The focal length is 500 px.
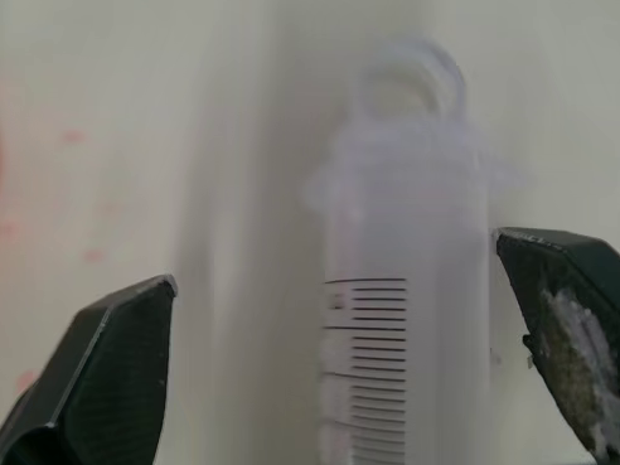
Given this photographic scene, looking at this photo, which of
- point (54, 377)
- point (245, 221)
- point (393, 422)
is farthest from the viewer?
point (245, 221)

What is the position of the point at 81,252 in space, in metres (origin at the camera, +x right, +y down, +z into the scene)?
(-0.063, 0.006, 0.134)

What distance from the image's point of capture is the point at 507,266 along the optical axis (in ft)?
0.318

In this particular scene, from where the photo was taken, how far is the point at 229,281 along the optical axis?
0.125 meters

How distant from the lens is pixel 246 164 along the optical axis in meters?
0.131

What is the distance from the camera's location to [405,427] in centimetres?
8.9

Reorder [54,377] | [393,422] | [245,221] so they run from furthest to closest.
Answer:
[245,221], [393,422], [54,377]

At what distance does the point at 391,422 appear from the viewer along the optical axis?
0.090 meters

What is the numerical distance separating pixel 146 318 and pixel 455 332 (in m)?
0.059

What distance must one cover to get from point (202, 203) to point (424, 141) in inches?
2.39

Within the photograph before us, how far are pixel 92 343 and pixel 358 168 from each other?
0.059m

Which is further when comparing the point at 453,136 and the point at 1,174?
the point at 1,174

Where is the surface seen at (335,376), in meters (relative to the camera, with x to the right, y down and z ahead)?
(0.005, 0.028, 0.095)

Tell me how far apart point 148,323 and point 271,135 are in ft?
0.208

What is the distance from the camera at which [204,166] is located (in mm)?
134

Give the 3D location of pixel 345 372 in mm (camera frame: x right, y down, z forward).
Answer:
(7, 27, 94)

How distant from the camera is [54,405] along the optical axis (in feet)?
0.197

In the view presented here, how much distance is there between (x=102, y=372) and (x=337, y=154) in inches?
2.32

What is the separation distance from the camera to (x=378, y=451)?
90mm

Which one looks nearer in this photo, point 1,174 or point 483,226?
point 483,226

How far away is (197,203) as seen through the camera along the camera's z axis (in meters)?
0.132

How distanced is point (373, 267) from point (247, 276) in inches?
1.54

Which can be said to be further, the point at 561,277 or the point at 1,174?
the point at 1,174
